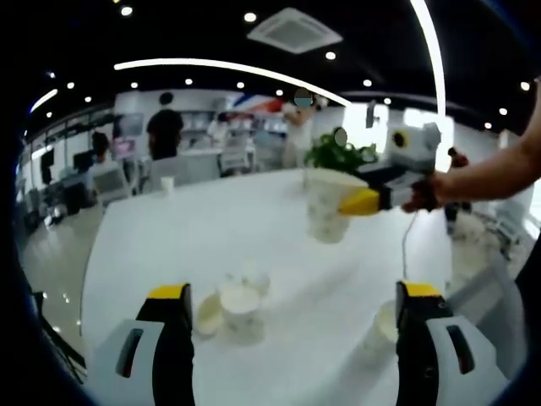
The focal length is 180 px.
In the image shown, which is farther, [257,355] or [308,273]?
[308,273]

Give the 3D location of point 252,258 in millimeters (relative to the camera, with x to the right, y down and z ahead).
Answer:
(-91, 128, 441)

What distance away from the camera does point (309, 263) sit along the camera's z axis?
440mm

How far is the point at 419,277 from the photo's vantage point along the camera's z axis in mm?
386

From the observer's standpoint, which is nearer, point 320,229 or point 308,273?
point 320,229

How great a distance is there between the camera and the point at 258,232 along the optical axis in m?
0.57

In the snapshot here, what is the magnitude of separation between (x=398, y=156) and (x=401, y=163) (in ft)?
0.04

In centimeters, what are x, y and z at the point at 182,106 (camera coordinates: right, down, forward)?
(-341.8, -327.8, 439.7)

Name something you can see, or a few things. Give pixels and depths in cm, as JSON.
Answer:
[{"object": "white table", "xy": [152, 245], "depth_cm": 42.3}, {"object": "green plant", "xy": [338, 155], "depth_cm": 84.2}, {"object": "lone small cup", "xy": [167, 183], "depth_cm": 82.2}]

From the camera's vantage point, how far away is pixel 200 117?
16.369ft

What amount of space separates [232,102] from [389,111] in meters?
5.42

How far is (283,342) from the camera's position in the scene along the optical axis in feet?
0.76

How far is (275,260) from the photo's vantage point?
0.44m

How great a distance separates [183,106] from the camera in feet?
14.59

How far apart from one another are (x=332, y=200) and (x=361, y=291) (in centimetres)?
26.1

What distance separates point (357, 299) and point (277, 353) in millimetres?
204

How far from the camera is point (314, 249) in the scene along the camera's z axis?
1.649 feet

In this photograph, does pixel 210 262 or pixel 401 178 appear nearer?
pixel 401 178
